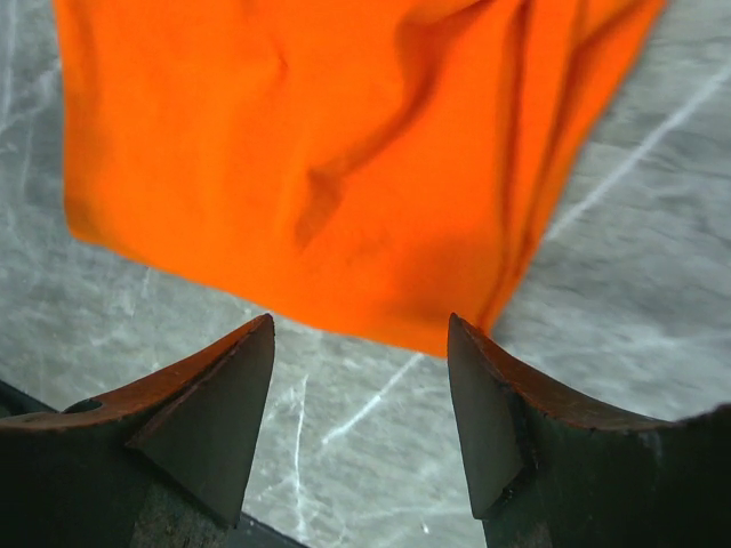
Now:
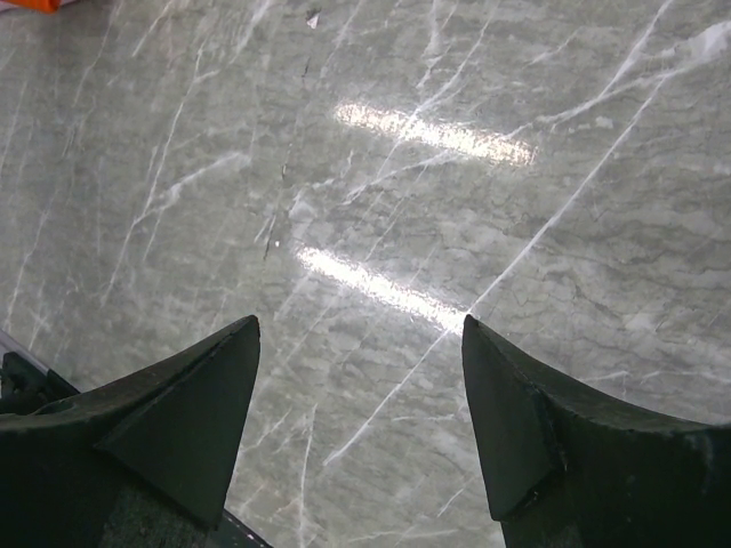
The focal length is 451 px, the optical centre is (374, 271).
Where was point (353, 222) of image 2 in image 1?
hidden
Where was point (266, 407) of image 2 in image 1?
hidden
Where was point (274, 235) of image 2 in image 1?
hidden
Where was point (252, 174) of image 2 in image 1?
hidden
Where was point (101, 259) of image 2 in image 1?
out of view
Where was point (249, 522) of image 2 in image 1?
hidden
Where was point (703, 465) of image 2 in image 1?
on the gripper
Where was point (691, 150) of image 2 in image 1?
out of view
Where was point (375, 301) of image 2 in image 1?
hidden
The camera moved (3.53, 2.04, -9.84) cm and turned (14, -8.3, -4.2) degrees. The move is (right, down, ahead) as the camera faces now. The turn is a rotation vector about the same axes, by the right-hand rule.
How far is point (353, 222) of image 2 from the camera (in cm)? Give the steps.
In image 1: hidden, so can't triangulate
Depth by eye ≈ 31.1 cm
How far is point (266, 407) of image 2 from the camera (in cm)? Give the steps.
In image 1: hidden, so can't triangulate
Depth by eye ≈ 36.8 cm
